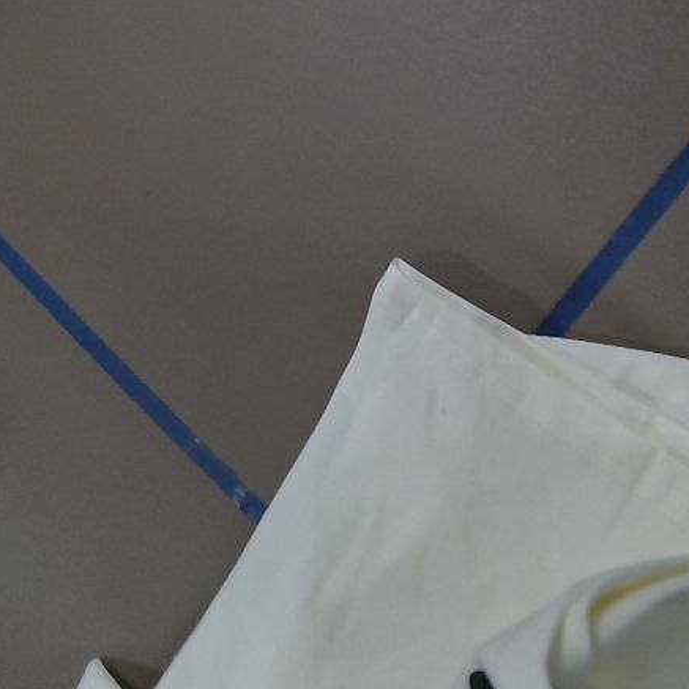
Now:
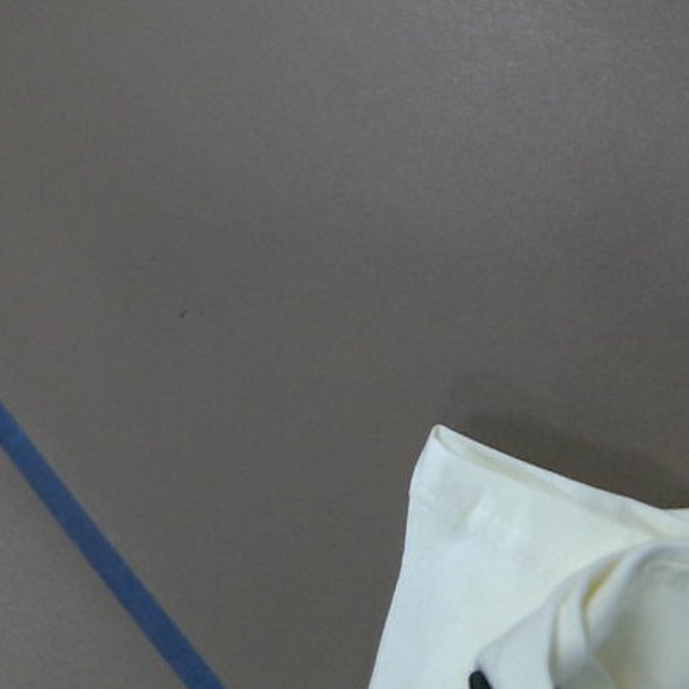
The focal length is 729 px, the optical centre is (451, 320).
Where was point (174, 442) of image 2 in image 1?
[162, 324]
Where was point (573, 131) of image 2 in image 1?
[439, 63]
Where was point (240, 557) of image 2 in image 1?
[216, 404]
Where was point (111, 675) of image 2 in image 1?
[123, 506]
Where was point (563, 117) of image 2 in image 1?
[432, 53]
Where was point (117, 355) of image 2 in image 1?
[115, 263]
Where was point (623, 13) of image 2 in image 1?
out of view
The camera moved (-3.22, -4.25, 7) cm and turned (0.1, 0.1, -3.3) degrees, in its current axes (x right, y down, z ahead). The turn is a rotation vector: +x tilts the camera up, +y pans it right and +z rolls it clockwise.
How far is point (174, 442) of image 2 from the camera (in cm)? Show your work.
Same point in image 1: (162, 324)
Lens distortion: small
With the camera's turn undone = (162, 324) rotated by (-0.1, -0.1, 3.3) degrees = (161, 309)
Shift in y = 309 - 442 = -133 px
Pixels from centre = 309 - 320 = -11 px
Depth = (focal length * move down - pixels from centre * move ahead) / shift = (729 * (-4.25) - (-11) * 7) / (-133) = (-3098.25 - (-77)) / (-133) = -3021.25 / (-133) = 22.7 cm
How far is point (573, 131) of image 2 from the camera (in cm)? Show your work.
Same point in image 1: (439, 63)
Lens distortion: small
With the camera's turn undone = (439, 63) rotated by (-0.1, -0.1, 3.3) degrees = (453, 64)
Shift in x = 453 - 573 = -120 px
Pixels from centre = 453 - 451 = 2 px
Depth = (focal length * move right - pixels from centre * move ahead) / shift = (729 * (-3.22) - 2 * 7) / (-120) = (-2347.38 - 14) / (-120) = -2361.38 / (-120) = 19.7 cm
